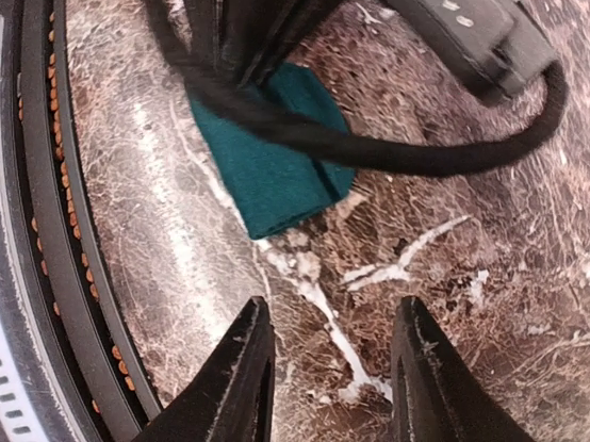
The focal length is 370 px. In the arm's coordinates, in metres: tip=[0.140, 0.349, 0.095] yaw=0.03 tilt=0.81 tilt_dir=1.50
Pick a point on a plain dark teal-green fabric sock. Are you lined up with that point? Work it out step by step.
Plain dark teal-green fabric sock: pixel (278, 186)
Spot straight below the gripper: (315, 289)
Gap right in the picture ~ -0.017 m
Gap up in the picture ~ 0.043 m
Picture right, in the arm's axes = (cos(yaw), sin(yaw)) = (cos(0.03), sin(0.03)) = (1.000, 0.030)
Picture up, in the arm's axes = (-sin(yaw), cos(yaw)) = (-0.030, 1.000)
Move = gap right * picture right + gap up * picture up = -0.017 * (1.000, 0.030) + 0.043 * (-0.030, 1.000) = (-0.018, 0.042) m
Target = tip + move = (0.140, 0.349) + (-0.018, 0.042) = (0.122, 0.391) m
Length of the move = sqrt((-0.018)**2 + 0.042**2) = 0.046 m
Lined up (within 0.02 m)? 0.046 >= 0.02, so no
